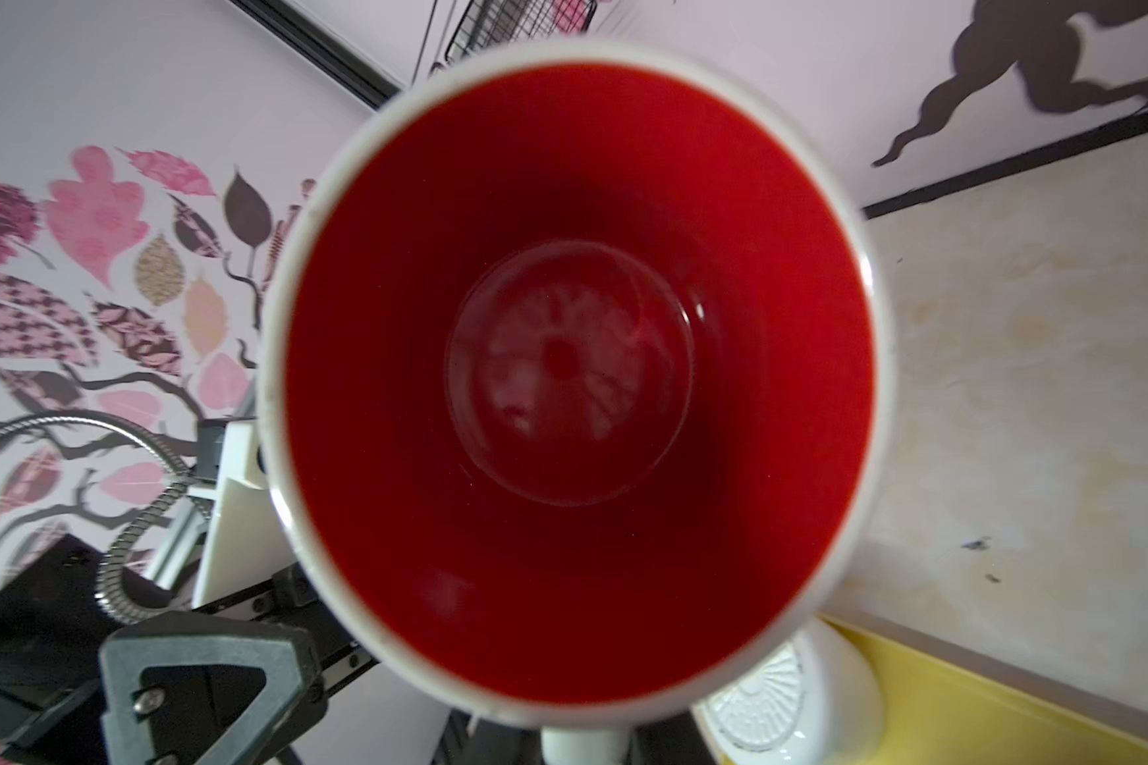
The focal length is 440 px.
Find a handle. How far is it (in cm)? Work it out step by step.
Position in the image: (581, 746)
Opposite edges: (542, 752), (625, 753)
Span in the image = √((625 - 542)² + (753 - 752)²) = 83 px
Real span ≈ 1.2 cm
Distance = focal length · real span / span in the image = 440 · 1.2 / 83 = 6.4 cm
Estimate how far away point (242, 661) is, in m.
0.147
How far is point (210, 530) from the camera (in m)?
0.213
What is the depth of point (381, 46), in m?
0.593
